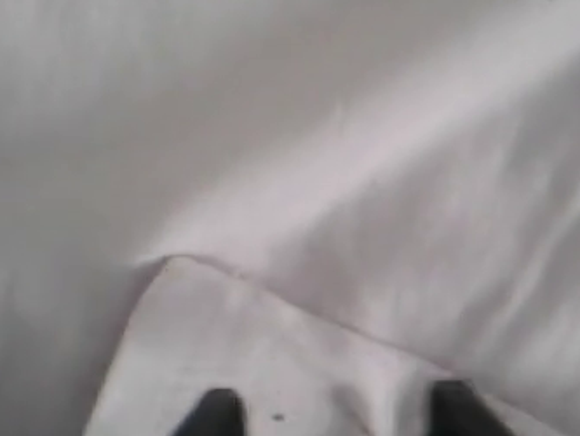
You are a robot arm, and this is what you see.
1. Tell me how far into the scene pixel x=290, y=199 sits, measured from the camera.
16.1 cm
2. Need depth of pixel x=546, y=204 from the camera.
15.3 cm
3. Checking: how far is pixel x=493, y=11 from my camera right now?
15.0 cm
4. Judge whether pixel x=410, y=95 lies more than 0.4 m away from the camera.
No
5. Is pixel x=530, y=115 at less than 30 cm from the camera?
Yes
